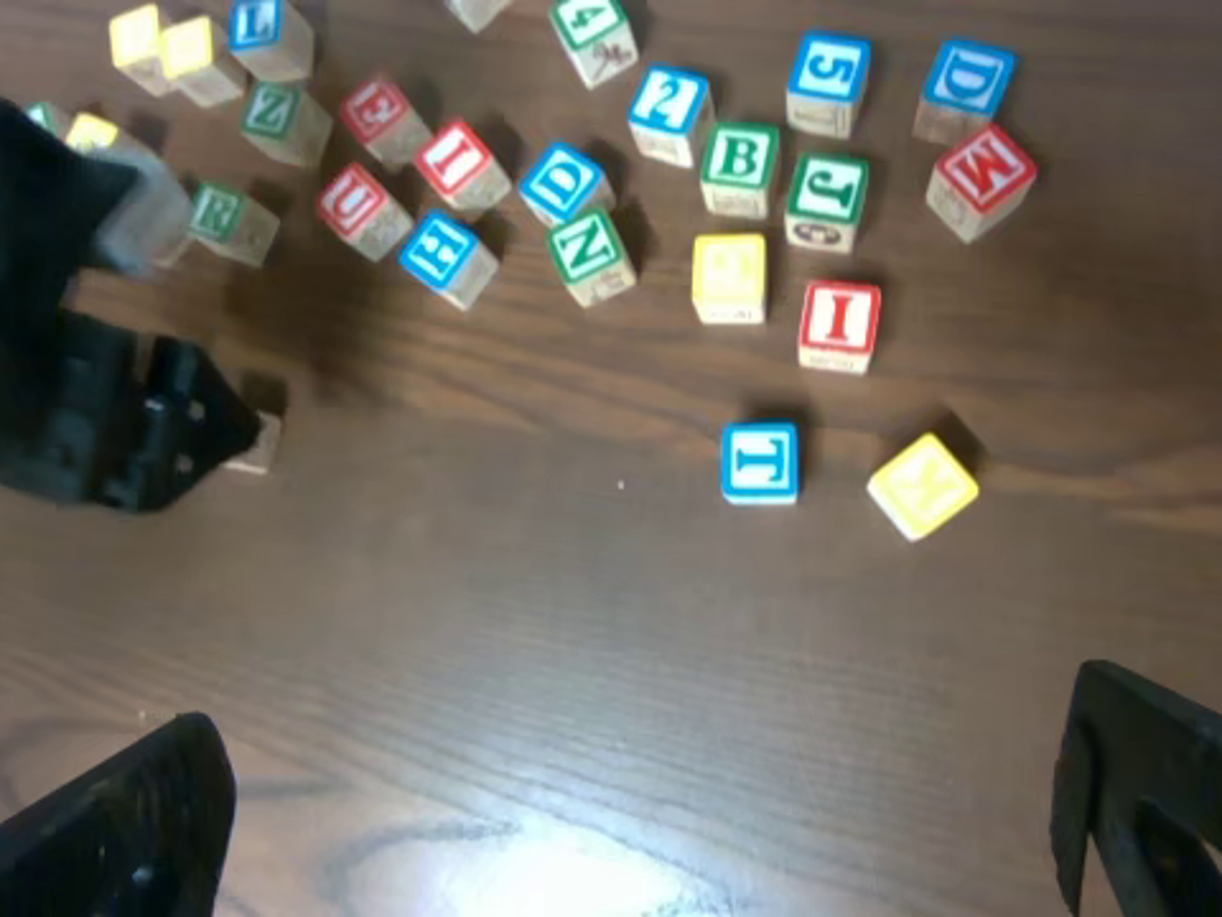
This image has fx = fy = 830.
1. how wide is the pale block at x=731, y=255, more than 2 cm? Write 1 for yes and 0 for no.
1
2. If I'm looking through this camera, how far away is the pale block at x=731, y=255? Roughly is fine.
35 cm.
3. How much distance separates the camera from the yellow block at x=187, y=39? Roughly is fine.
44 cm.
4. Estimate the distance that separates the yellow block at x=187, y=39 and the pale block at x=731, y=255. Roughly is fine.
32 cm.
